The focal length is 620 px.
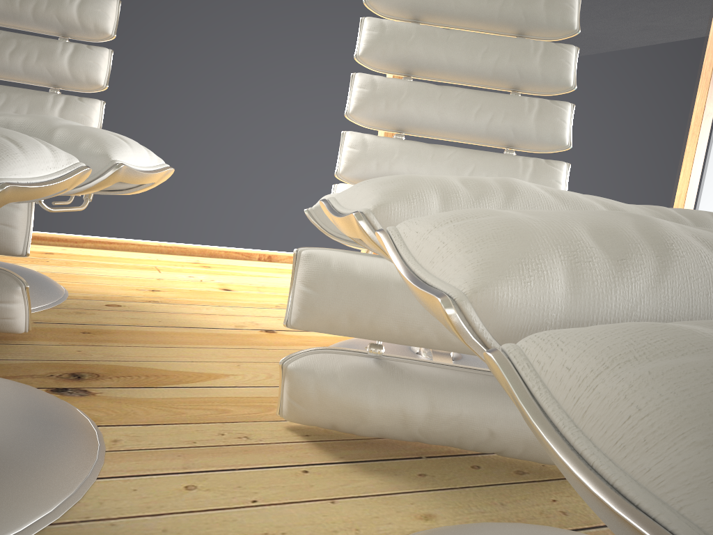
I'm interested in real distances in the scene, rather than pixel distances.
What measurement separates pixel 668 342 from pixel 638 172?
135 inches

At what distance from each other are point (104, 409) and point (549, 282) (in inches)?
33.9

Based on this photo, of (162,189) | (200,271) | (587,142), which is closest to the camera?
(200,271)

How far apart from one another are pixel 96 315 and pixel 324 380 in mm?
785

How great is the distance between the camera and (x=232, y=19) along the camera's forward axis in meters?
2.37

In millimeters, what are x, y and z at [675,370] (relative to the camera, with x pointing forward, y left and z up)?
(194, -100, -38)

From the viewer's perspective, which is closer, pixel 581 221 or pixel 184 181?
pixel 581 221

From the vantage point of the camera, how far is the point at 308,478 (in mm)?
850

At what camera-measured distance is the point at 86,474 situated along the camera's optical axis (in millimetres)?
767

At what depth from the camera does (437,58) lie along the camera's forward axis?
155 centimetres

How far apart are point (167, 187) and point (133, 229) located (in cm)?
21

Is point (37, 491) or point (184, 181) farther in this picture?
point (184, 181)

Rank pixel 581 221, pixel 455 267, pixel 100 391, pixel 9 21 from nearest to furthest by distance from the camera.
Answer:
1. pixel 455 267
2. pixel 581 221
3. pixel 100 391
4. pixel 9 21

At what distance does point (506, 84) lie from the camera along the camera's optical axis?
5.19 ft

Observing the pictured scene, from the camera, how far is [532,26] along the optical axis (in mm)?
1602

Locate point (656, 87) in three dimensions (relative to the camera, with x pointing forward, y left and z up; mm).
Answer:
(3241, -1574, 848)

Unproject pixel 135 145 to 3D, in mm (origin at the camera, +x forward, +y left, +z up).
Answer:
(737, 264, 123)

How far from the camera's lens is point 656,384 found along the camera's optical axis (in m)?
0.19

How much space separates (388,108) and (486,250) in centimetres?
124

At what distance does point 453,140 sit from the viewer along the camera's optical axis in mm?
1568

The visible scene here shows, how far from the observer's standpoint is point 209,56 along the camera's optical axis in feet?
7.76

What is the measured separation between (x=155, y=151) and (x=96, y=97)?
27cm
